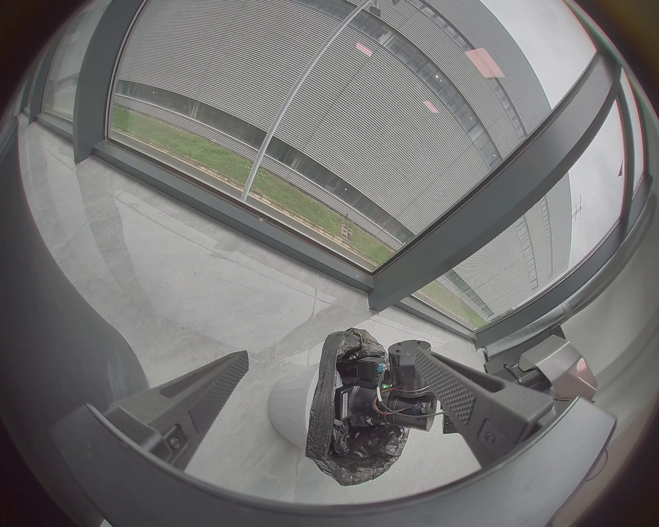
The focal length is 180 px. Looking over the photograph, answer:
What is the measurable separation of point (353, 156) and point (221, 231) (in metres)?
0.48

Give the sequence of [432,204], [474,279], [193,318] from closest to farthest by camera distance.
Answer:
[193,318]
[432,204]
[474,279]

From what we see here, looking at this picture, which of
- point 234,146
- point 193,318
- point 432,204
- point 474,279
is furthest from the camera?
point 474,279

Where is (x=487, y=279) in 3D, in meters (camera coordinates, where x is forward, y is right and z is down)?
(0.879, 0.984, 0.092)

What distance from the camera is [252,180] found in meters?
0.54

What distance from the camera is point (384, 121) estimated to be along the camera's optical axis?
0.40m

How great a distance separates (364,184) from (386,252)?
32.0 centimetres

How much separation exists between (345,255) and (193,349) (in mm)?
625

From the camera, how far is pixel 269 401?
34.3cm

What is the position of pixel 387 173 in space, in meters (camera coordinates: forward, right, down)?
(0.509, 0.183, -0.287)

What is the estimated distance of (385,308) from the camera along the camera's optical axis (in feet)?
2.44

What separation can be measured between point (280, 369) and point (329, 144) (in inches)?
24.97

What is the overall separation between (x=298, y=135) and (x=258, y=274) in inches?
17.18

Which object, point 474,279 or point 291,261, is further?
point 474,279

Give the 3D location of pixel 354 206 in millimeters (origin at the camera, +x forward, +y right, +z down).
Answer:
(605, 86, -202)

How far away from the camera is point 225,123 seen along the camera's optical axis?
39.8 centimetres

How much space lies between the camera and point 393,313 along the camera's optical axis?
841 millimetres

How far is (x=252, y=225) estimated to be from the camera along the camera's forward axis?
1.887 feet

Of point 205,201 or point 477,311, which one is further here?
point 477,311

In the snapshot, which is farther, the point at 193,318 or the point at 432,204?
the point at 432,204

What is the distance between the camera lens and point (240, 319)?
429mm

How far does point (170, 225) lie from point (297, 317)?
1.635ft

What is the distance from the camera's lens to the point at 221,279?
45.7cm
